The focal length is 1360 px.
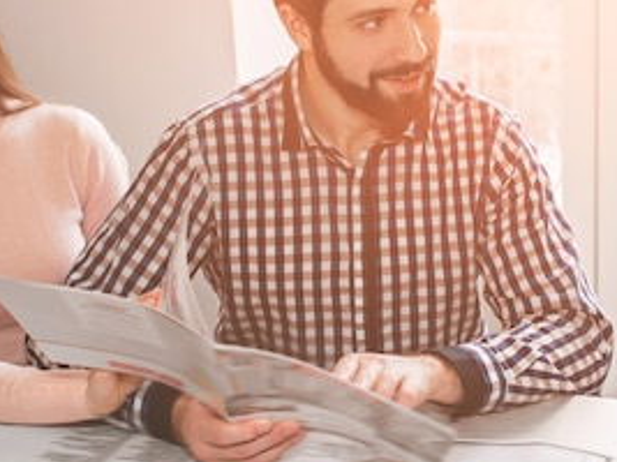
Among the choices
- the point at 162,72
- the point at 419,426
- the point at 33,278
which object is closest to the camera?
the point at 419,426

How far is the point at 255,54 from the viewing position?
8.84 feet

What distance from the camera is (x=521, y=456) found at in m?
1.35

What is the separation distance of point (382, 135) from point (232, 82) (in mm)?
932

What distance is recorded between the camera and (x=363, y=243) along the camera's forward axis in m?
1.76

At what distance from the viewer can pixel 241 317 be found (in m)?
1.83

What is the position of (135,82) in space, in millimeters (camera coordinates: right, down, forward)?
(-343, -296, 2735)

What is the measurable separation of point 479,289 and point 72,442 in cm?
63

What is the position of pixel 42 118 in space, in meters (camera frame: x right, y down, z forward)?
(-0.39, -0.16, 2.03)

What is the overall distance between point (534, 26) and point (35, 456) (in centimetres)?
187

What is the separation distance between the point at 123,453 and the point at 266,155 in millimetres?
487

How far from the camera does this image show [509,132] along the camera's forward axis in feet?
5.76

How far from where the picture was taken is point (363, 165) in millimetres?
1758

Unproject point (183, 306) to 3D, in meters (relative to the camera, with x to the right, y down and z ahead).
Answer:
(-0.13, 0.08, 1.38)

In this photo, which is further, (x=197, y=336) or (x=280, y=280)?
(x=280, y=280)

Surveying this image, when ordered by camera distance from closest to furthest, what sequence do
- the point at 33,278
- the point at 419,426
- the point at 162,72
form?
the point at 419,426, the point at 33,278, the point at 162,72

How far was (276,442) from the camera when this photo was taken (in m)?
1.38

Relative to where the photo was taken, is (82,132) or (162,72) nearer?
(82,132)

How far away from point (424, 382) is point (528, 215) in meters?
0.34

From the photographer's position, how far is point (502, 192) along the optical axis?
1735 millimetres

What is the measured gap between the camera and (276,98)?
1.79m

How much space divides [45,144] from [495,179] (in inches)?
26.8

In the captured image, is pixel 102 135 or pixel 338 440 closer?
pixel 338 440
